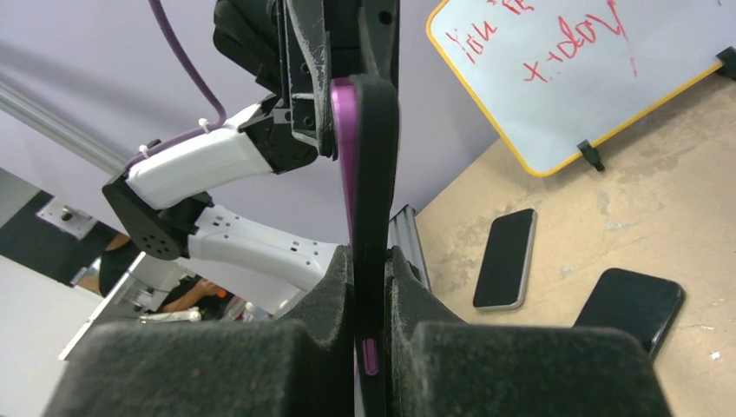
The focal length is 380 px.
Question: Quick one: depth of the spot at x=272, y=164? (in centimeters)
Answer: 37.1 cm.

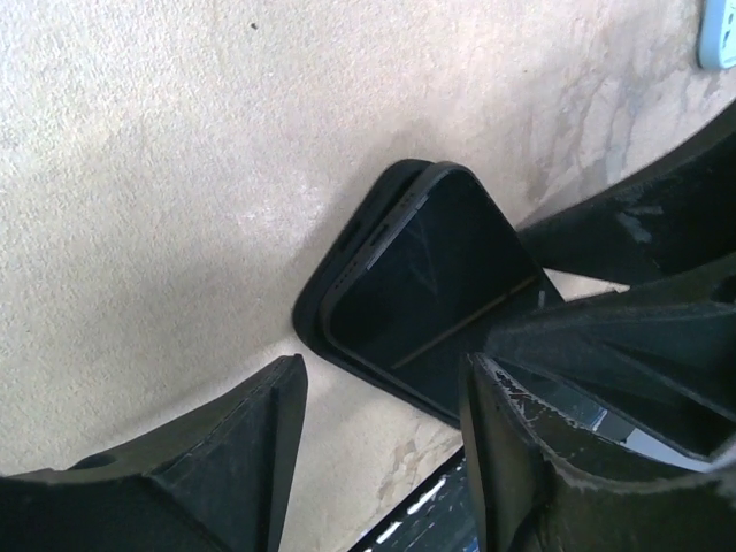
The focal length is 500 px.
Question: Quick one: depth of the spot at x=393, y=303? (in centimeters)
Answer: 16.9 cm.

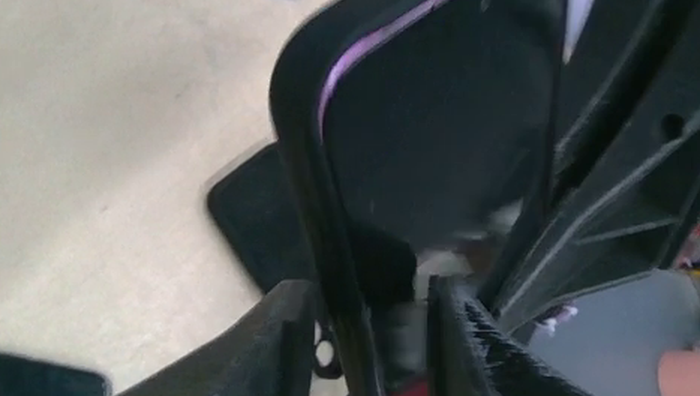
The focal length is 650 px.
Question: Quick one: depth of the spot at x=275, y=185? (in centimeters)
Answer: 41.9 cm.

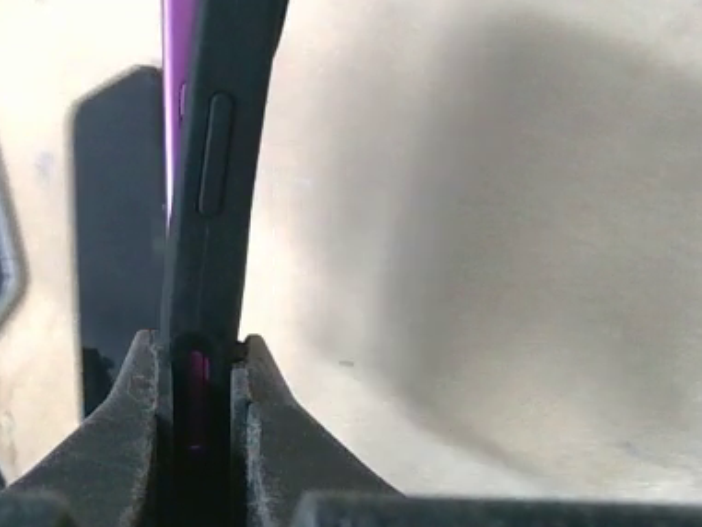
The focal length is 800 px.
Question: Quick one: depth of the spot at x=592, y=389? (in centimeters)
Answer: 18.2 cm.

